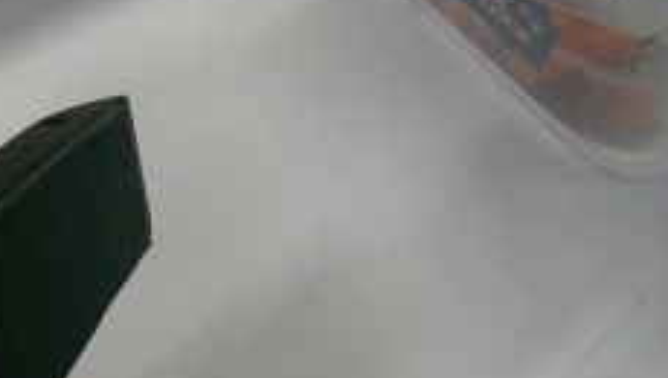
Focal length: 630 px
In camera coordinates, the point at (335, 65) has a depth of 6.7 in.
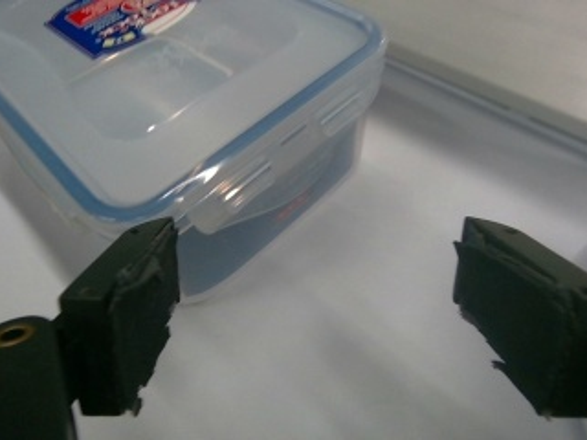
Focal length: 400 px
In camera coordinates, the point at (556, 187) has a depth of 7.2 in.
